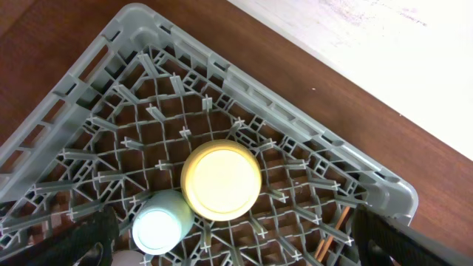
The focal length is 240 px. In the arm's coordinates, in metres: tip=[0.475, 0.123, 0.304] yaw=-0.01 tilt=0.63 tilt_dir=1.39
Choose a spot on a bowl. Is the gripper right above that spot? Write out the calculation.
Bowl: at (220, 179)
Going straight down, the gripper lands at: (215, 187)
Gap right in the image ≈ 0.007 m
Gap up in the image ≈ 0.009 m
Image right, in the arm's axes = (cos(yaw), sin(yaw)) = (cos(-0.01), sin(-0.01)) = (1.000, -0.010)
Image up, in the arm's axes = (-sin(yaw), cos(yaw)) = (0.010, 1.000)
Move = gap right × image right + gap up × image up = 0.007 × (1.000, -0.010) + 0.009 × (0.010, 1.000) = (0.007, 0.009) m
Target = tip + move = (0.475, 0.123) + (0.007, 0.009) = (0.482, 0.132) m
Distance to move = √(0.007² + 0.009²) = 0.011 m
Lined up (within 0.02 m)? 0.011 < 0.02, so yes
